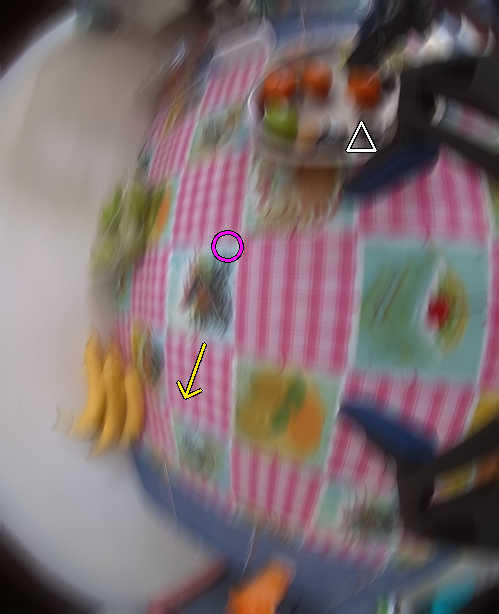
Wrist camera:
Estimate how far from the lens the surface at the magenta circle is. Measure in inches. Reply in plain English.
The depth of the surface at the magenta circle is 10.3 inches.
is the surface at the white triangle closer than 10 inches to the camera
yep
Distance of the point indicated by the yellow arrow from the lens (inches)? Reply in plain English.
The camera sees the point indicated by the yellow arrow at a depth of 11.8 inches.
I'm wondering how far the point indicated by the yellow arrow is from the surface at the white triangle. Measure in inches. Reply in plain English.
As the crow flies, the surface at the white triangle to the point indicated by the yellow arrow is 14.8 inches.
